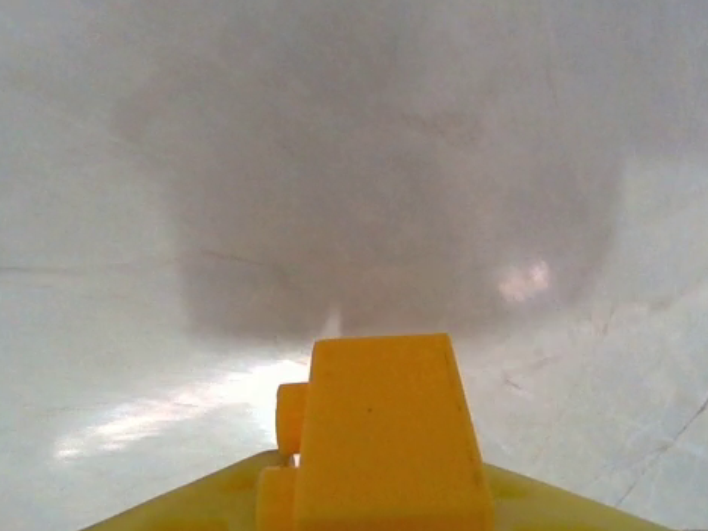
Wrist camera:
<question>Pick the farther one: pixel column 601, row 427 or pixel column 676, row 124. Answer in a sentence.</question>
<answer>Pixel column 601, row 427 is further.</answer>
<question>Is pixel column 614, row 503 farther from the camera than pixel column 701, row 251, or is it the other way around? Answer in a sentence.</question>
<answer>I'd go with pixel column 614, row 503.</answer>
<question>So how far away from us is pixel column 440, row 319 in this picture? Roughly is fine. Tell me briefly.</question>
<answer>Estimated at 0.11 metres.</answer>
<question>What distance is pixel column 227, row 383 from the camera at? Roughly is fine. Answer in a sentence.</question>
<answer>That's 0.11 metres.</answer>
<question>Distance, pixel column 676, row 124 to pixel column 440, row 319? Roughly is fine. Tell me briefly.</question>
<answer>Around 0.05 metres, point to point.</answer>
